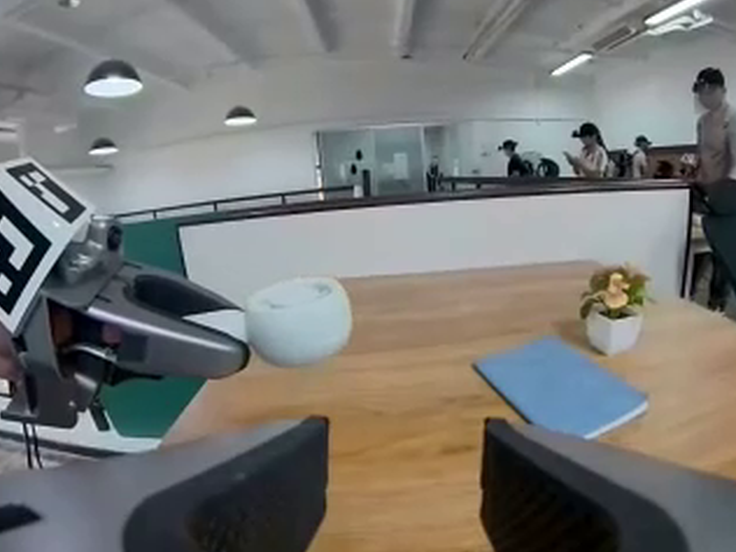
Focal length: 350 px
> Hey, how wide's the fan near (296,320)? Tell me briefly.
About 0.074 meters across.
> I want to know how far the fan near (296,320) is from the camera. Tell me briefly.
That's 0.216 meters.
